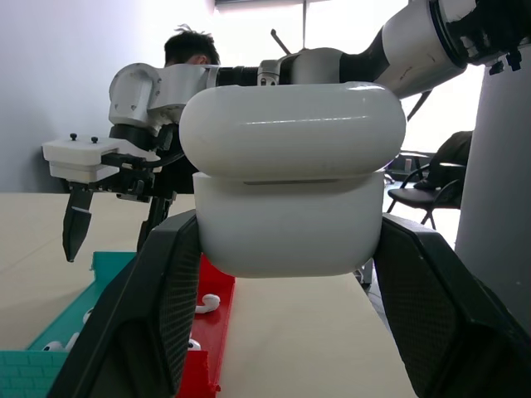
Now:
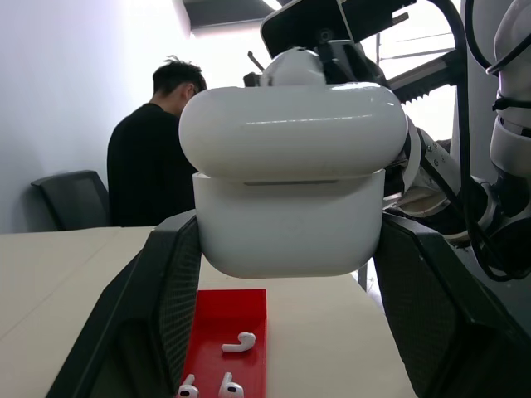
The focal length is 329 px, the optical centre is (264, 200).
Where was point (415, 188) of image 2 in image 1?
hidden
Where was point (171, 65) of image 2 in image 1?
[183, 35]
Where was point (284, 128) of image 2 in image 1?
moved
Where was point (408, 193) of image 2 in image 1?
hidden
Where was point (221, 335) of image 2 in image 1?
hidden
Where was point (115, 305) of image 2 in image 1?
on the gripper
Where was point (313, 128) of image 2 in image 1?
moved
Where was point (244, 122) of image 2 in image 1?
moved
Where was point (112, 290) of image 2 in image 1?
on the gripper
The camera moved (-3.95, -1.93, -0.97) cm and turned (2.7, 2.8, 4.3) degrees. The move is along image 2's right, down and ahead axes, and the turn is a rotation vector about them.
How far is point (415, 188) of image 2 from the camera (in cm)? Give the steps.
Match in image 1: hidden, so can't triangulate
Depth by eye ≈ 26.1 cm
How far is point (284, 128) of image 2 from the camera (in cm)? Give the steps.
Match in image 1: it moved, so can't triangulate
Depth by eye ≈ 7.0 cm
